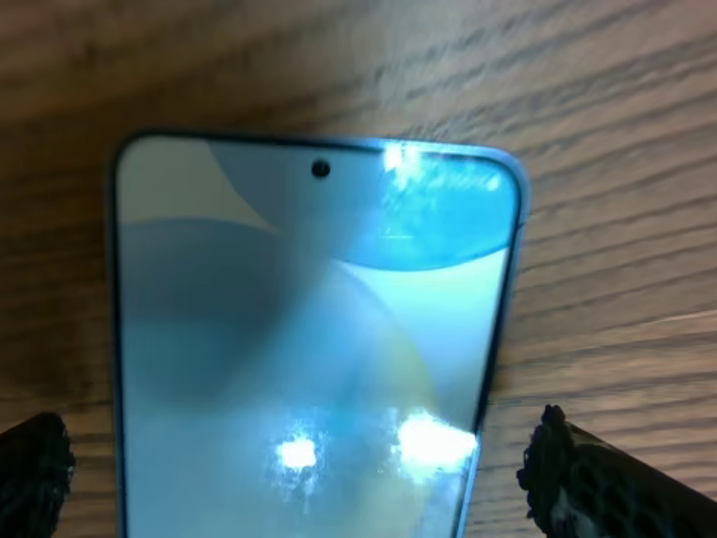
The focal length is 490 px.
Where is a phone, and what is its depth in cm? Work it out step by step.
Pixel: (314, 254)
Endpoints: (115, 334), (498, 334)
Apparent size = 498 − 115 = 383 px
Physical size ≈ 8.0 cm
Distance = focal length × physical size / apparent size = 490 × 8.0 / 383 = 10.2 cm
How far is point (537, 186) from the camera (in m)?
0.096
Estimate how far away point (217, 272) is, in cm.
9.6
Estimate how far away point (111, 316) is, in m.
0.102
